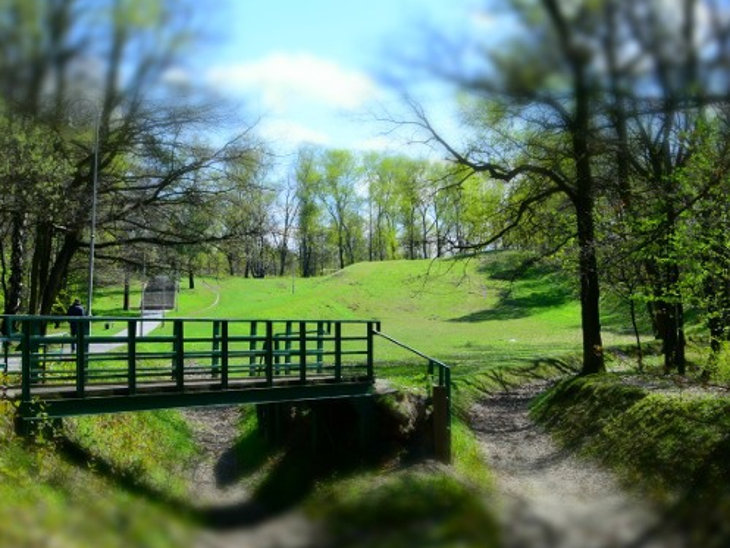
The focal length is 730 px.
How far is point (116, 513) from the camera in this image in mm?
1536

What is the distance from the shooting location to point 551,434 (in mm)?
14693

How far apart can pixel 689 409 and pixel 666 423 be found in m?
0.50

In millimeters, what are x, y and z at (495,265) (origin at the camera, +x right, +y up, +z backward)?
(3548, 230, -19800)

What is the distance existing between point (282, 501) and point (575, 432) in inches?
514

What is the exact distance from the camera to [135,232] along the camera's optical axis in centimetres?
1707

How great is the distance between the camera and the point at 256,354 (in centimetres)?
944

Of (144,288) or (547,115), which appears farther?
(144,288)

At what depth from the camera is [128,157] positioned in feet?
13.9

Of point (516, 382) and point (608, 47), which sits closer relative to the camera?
point (608, 47)

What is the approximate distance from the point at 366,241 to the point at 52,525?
2.98m

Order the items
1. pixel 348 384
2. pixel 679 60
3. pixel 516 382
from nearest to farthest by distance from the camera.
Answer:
pixel 679 60, pixel 348 384, pixel 516 382

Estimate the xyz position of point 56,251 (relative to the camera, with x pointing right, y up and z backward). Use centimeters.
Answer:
(-898, 63, -2153)

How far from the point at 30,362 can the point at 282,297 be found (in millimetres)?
19614

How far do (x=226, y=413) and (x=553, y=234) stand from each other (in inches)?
311

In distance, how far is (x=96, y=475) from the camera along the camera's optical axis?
15.5 feet

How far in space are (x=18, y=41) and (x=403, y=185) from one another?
65.9 inches

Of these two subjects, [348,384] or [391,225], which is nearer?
[391,225]

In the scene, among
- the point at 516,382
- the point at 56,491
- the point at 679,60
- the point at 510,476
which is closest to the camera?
the point at 679,60

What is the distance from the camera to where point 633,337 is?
41651 millimetres

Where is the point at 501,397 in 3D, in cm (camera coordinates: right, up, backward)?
(399, -361, -2121)

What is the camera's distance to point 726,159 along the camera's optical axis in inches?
136

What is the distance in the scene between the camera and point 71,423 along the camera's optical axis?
8812mm
